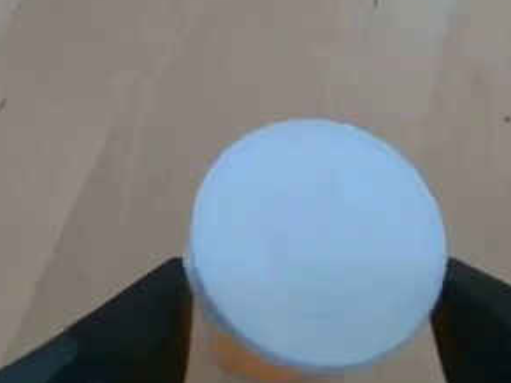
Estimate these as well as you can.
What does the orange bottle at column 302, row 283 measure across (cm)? 4.4 cm or so.
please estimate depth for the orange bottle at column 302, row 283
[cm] That's 9.2 cm.
